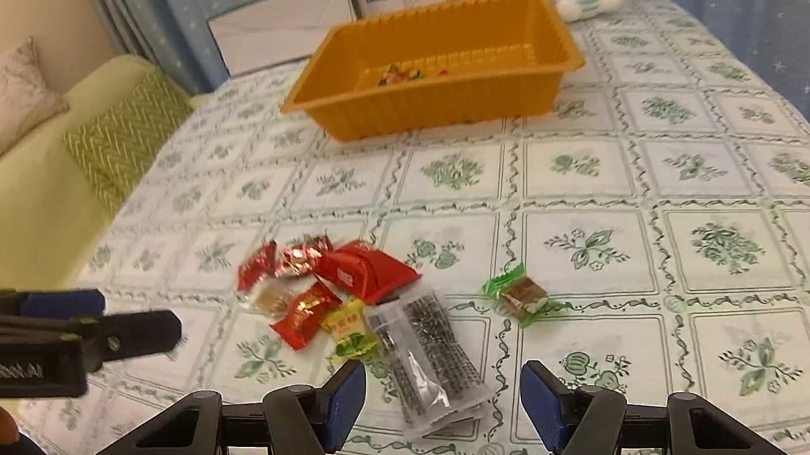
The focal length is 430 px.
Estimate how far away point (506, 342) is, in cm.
23.6
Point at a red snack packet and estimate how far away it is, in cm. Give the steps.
Pixel: (297, 329)
Endpoints: (284, 340), (328, 288)
Apparent size = √((328 - 284)² + (340 - 288)²) = 68 px
True size ≈ 4.4 cm
Depth = focal length × true size / apparent size = 430 × 4.4 / 68 = 27.8 cm
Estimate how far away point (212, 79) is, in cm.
123.6
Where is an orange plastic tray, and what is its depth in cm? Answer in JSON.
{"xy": [505, 51], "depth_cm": 46.8}
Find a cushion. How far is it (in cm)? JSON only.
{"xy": [114, 150], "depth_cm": 96.5}
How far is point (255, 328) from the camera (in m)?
0.281
